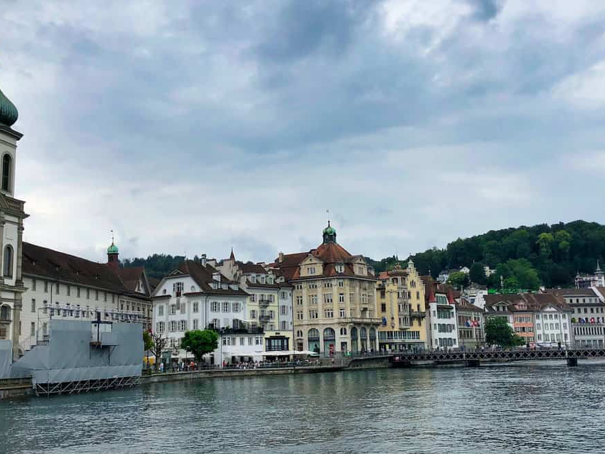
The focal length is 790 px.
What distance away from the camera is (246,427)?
132 feet

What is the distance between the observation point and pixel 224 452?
104 feet

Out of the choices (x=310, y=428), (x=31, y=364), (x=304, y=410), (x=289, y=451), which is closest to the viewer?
(x=289, y=451)

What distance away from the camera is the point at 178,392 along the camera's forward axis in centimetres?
6968

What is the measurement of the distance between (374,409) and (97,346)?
36.2m

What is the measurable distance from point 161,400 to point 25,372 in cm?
1546

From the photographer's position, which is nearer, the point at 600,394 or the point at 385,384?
the point at 600,394

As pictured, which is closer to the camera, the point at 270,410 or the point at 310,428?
the point at 310,428

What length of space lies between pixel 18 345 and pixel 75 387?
39.6 ft

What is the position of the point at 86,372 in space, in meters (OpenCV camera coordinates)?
(-20.02, 13.46, 73.33)

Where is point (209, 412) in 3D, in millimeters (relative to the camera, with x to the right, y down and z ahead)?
(-5746, 11488, 49135)

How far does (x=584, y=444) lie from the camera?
104ft

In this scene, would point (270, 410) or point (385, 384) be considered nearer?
point (270, 410)

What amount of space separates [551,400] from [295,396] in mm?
19462

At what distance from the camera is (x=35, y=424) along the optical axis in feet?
142

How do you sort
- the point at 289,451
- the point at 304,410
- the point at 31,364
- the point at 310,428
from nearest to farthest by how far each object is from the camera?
the point at 289,451 → the point at 310,428 → the point at 304,410 → the point at 31,364

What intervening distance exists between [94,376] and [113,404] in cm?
1796

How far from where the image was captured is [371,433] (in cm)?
3651

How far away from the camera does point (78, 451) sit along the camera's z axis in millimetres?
32876

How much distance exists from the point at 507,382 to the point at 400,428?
132 feet

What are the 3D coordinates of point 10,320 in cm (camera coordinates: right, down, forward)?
(-2894, 925, 7846)

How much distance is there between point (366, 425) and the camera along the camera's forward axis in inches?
1569

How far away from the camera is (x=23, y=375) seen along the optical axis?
224 feet
